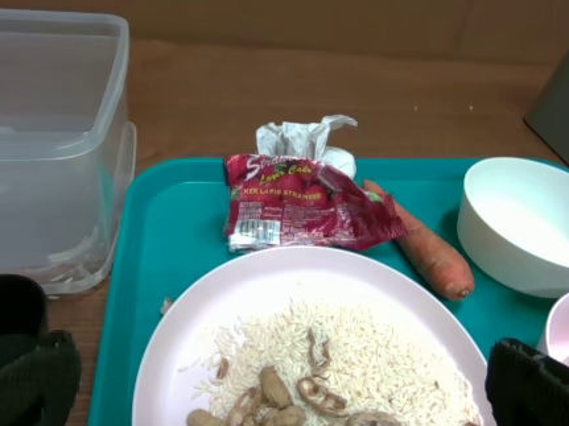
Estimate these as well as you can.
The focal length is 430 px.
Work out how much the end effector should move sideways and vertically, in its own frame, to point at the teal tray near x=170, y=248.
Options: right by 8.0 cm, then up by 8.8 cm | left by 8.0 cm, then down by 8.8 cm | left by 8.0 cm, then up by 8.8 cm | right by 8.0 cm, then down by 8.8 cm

left by 8.0 cm, then down by 8.8 cm

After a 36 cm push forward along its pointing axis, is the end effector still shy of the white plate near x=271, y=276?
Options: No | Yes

No

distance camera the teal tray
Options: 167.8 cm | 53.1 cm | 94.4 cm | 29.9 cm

29.9 cm

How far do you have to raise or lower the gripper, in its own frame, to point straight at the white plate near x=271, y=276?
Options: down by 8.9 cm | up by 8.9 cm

down by 8.9 cm

